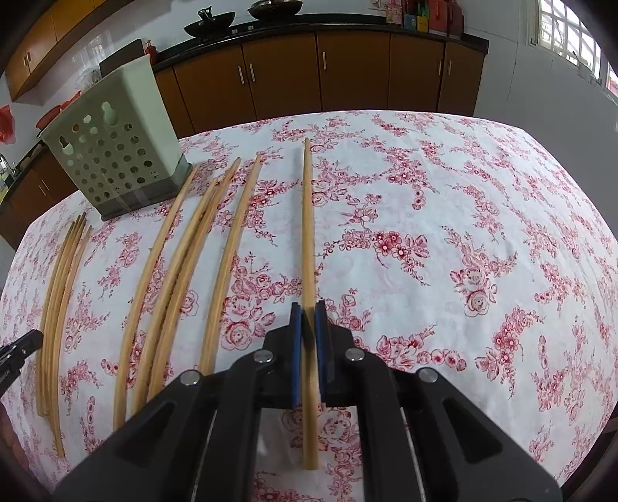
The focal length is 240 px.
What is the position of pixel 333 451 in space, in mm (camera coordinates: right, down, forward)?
(12, 97, 85)

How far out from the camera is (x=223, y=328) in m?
0.128

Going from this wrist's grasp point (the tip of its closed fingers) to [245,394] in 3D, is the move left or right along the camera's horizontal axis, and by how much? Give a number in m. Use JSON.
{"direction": "left", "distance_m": 0.019}

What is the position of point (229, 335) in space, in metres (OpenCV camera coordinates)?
(-0.045, 0.048, 0.125)

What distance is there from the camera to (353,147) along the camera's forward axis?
8.98 inches

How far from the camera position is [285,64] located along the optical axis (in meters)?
0.933

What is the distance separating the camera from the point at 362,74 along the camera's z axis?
1.018 meters

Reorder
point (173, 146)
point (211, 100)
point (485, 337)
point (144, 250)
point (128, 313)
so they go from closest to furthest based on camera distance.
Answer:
point (485, 337), point (128, 313), point (144, 250), point (173, 146), point (211, 100)

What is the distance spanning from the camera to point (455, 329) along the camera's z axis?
0.114 metres

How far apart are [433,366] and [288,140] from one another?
0.824 feet

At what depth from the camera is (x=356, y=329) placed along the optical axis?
12.2cm

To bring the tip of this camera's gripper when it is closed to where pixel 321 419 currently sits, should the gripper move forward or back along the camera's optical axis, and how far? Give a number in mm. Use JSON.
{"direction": "back", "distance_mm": 34}

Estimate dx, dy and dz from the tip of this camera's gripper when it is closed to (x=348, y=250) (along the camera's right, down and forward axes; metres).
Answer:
(0.025, -0.038, 0.023)

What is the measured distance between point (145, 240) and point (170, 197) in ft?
0.179

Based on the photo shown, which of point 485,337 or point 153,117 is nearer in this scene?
point 485,337

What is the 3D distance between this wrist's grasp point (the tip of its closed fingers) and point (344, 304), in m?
0.021

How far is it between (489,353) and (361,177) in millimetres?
169

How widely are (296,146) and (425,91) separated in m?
1.447

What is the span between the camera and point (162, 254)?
0.164 metres

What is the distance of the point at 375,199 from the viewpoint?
0.180 metres

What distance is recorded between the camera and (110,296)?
14.3cm

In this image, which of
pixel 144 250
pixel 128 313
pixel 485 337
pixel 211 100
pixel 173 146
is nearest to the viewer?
pixel 485 337

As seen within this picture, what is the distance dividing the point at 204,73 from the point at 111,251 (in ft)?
3.967

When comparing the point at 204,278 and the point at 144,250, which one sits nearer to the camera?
the point at 204,278

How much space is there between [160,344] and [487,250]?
0.237m

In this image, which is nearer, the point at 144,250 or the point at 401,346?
the point at 401,346

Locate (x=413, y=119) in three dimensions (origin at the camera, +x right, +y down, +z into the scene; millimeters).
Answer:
(149, -188, 275)
